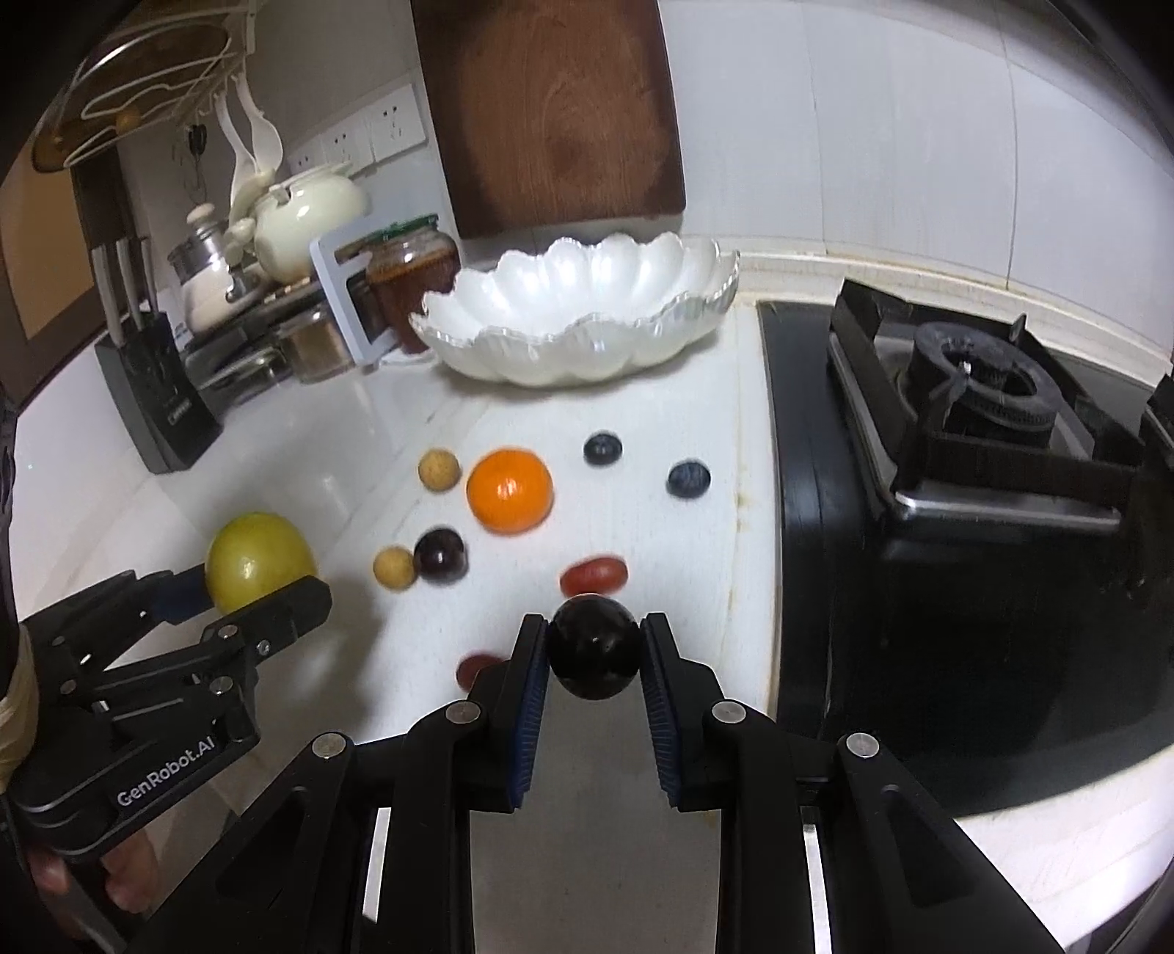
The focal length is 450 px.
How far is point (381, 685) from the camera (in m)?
0.18
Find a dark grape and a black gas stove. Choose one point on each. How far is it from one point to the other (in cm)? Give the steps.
Dark grape: pixel (441, 556), depth ~ 20.5 cm
Black gas stove: pixel (976, 470), depth ~ 16.0 cm
Gap across the image ~ 26.0 cm
Depth gap = 20.5 - 16.0 = 4.5 cm
Distance = sqrt(gap across the image**2 + depth gap**2) = sqrt(26.0**2 + 4.5**2) = 26.4 cm
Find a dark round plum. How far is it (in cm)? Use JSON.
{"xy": [593, 648], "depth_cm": 10.5}
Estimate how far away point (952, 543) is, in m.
0.17
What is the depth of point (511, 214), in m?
0.43
